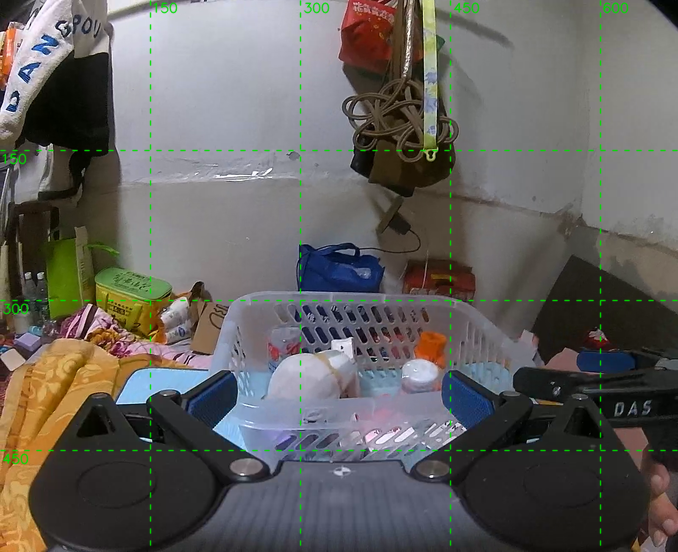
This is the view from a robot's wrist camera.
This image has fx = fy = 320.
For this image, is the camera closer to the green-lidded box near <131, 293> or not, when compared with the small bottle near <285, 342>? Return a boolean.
false

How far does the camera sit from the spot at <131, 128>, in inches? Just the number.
30.9

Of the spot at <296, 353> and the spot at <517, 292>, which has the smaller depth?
spot at <296, 353>

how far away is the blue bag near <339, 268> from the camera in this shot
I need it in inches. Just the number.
36.8

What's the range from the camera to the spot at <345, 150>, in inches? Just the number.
36.1

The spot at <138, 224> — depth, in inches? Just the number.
36.2

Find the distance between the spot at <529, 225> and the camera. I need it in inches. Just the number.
41.7

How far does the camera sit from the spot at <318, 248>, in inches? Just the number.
40.4

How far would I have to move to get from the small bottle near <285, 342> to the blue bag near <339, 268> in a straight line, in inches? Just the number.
23.8

